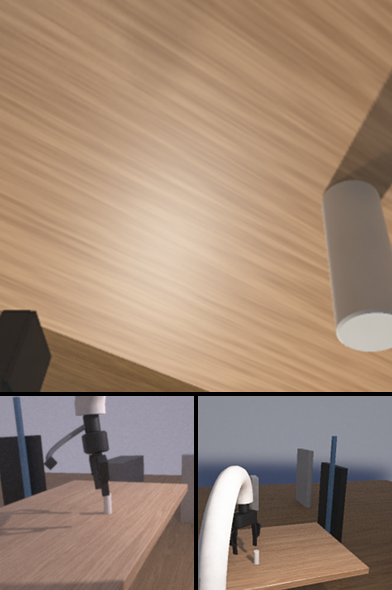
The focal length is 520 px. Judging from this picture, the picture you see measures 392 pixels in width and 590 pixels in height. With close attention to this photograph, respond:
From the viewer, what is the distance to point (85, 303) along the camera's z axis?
0.269 meters

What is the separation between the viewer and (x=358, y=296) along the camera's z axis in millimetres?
159

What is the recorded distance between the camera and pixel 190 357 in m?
0.294

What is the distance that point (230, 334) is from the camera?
27.6 centimetres

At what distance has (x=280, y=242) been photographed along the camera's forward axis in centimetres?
22.5

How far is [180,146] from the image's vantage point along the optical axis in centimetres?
19.5

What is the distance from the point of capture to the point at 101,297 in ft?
0.867

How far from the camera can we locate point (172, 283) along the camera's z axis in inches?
9.90

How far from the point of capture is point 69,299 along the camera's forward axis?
26.8 cm
